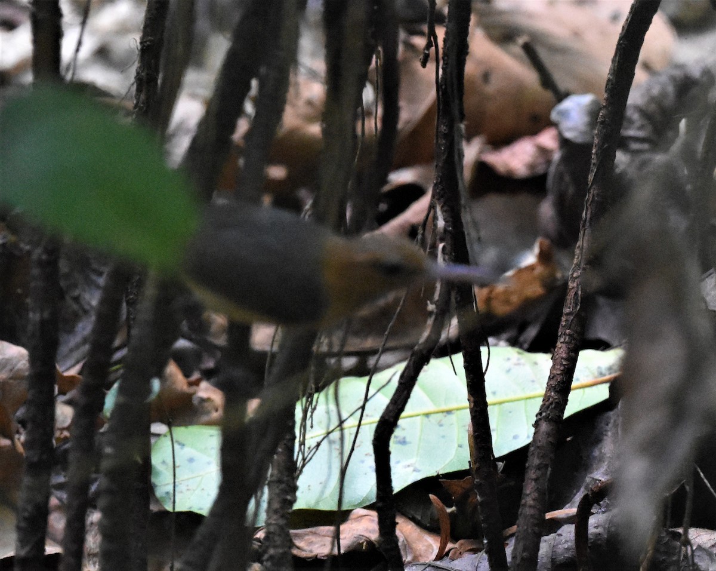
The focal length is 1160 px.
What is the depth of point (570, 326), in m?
0.313
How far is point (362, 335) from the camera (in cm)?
48.6
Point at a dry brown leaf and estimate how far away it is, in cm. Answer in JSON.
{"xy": [521, 284], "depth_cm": 50.1}
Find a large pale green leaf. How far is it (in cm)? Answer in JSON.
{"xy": [421, 423], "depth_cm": 41.0}
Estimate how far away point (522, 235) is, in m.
0.571
